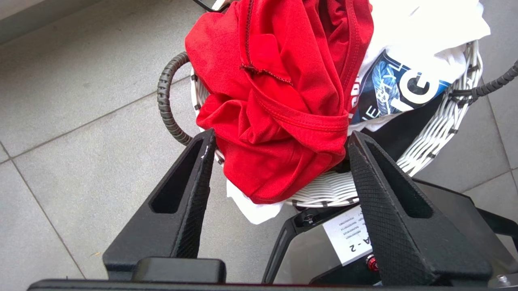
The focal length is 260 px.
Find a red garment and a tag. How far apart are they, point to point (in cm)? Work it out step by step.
Red garment: at (276, 51), depth: about 27.6 cm
Tag: at (346, 228), depth: about 50.1 cm
Gap in the image plane: about 29.8 cm
Depth gap = 50.1 - 27.6 = 22.5 cm
Total distance = sqrt(gap in the image plane^2 + depth gap^2) = sqrt(29.8^2 + 22.5^2) = 37.3 cm
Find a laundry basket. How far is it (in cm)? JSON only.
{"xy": [330, 192], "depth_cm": 38.3}
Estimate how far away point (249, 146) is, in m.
0.290
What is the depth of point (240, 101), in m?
0.285
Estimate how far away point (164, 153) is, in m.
0.715
